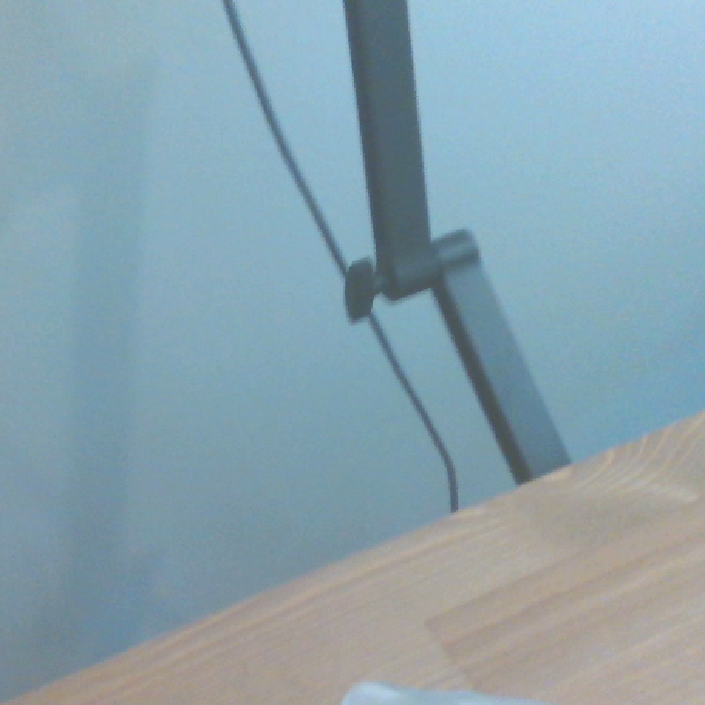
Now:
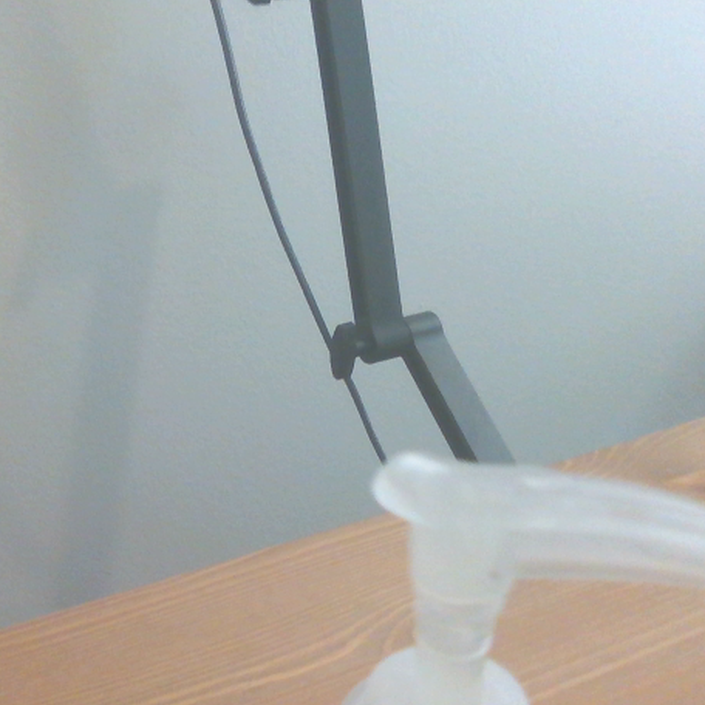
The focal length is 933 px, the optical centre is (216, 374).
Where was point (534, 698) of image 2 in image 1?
out of view
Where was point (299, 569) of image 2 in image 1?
[285, 605]
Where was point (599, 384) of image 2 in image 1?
[675, 241]
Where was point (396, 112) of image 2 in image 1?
out of view
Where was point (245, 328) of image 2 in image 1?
[259, 220]
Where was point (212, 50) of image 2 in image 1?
out of view
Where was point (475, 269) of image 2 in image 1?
[535, 128]
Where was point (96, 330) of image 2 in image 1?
[86, 238]
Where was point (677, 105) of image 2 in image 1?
out of view
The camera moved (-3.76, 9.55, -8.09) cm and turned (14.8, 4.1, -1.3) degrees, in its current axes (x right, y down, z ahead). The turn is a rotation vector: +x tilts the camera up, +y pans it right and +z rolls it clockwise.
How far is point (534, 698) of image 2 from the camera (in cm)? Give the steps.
In image 1: out of view, so can't triangulate
Depth: about 33.4 cm
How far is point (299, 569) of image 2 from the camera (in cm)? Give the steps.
In image 1: (285, 605)
Lens distortion: small
With the camera's turn undone = (285, 605) rotated by (-14.8, -4.1, 1.3) degrees = (213, 885)
Shift in y = 885 - 569 = 316 px
Pixels from centre = 885 - 374 = 511 px
Depth = (focal length * move down - pixels from centre * move ahead) / shift = (933 * 9.55 - 511 * (-8.09)) / 316 = (8910.15 - (-4133.99)) / 316 = 13044.14 / 316 = 41.3 cm
